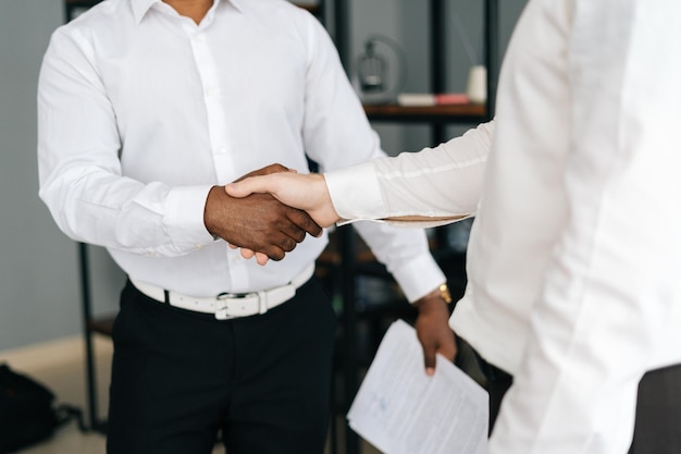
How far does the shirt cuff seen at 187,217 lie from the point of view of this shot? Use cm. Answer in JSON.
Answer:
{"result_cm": 229.0}
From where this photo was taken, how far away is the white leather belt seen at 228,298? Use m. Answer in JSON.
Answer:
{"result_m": 2.503}
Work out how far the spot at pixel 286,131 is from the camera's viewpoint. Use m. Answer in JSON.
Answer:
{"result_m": 2.588}
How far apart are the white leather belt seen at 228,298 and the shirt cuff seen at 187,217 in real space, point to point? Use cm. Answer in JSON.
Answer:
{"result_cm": 26.7}
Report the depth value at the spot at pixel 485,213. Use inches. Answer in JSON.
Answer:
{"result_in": 71.4}
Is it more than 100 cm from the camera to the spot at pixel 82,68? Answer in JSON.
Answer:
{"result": true}
